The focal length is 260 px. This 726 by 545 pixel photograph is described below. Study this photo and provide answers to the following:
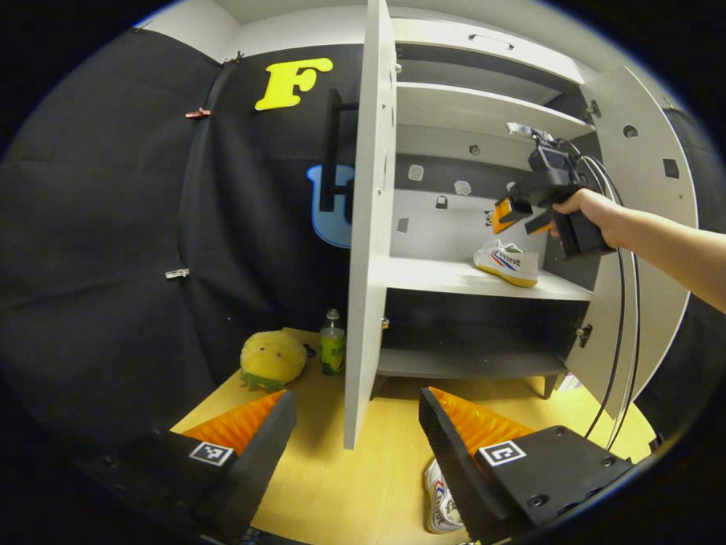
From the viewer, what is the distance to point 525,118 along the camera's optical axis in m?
0.41

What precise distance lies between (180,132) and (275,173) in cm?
45.3

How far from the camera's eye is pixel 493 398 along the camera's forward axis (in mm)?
498

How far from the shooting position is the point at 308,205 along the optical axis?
743 millimetres

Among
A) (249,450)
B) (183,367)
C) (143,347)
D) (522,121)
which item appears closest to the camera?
(249,450)

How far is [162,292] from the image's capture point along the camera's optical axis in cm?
67.8

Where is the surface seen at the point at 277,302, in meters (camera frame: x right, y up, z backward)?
(-0.284, -0.112, -0.817)

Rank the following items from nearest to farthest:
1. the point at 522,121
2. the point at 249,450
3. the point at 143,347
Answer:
the point at 249,450, the point at 522,121, the point at 143,347

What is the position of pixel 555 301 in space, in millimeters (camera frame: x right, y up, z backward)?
(513, -85, -538)

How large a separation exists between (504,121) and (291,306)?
0.89 meters

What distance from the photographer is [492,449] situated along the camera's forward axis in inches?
2.61

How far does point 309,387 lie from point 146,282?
0.64 metres

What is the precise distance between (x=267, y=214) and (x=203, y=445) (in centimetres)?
80.0

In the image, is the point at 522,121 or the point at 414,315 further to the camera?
the point at 414,315

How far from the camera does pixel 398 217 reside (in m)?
0.68

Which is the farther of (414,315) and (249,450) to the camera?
(414,315)

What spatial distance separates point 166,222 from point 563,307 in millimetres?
1225

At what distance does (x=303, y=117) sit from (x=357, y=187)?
0.75m

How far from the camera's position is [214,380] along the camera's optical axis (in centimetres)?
88.0

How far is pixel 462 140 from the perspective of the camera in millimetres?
607

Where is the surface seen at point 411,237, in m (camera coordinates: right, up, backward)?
(0.132, 0.108, -0.689)

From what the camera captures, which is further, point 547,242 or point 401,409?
point 547,242

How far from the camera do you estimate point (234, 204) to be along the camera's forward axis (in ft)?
2.52
